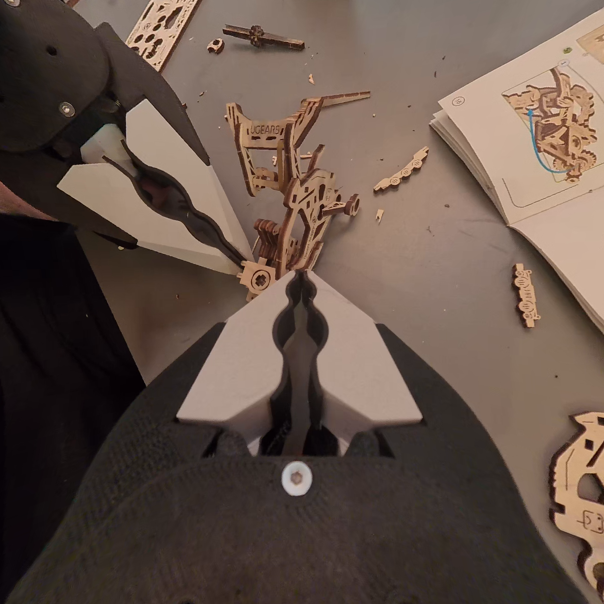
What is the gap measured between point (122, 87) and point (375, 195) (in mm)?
148

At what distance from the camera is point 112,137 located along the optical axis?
0.142 metres

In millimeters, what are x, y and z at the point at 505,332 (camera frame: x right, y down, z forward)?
(100, 15, 128)

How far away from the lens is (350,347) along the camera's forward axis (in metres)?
0.085

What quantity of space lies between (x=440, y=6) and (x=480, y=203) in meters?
0.178

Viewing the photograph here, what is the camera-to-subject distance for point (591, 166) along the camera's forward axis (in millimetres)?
132

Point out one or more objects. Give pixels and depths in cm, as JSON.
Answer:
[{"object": "plate", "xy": [258, 280], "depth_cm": 15.6}, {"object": "open instruction booklet", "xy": [541, 159], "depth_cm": 13.5}]

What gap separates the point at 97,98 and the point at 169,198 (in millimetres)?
100

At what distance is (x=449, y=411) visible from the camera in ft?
0.218

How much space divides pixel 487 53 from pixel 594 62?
0.212 ft

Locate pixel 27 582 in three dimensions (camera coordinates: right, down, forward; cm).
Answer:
(-4.3, 4.4, 4.0)

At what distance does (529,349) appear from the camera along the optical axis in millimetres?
123

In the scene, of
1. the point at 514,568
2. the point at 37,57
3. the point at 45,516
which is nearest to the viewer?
the point at 514,568

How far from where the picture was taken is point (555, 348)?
120mm

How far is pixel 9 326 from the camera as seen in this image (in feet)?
0.715

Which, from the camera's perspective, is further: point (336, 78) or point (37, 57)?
point (336, 78)

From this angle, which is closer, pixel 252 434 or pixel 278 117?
pixel 252 434

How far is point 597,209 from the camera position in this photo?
0.415ft
